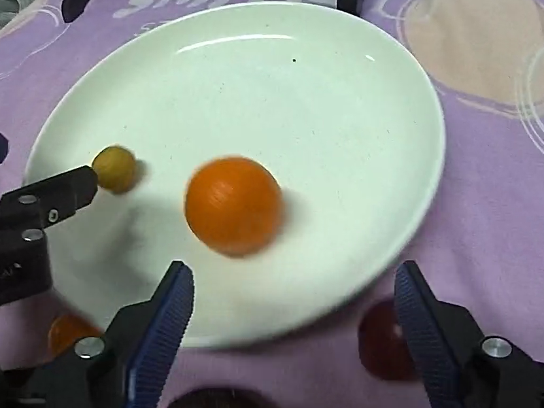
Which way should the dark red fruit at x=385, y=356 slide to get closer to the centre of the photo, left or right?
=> left
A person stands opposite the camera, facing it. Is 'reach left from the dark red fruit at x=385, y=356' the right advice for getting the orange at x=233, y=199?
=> no
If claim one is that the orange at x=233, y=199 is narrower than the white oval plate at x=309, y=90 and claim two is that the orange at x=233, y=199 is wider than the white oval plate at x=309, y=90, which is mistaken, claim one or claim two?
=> claim two
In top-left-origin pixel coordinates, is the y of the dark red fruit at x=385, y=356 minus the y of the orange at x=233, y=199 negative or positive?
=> positive
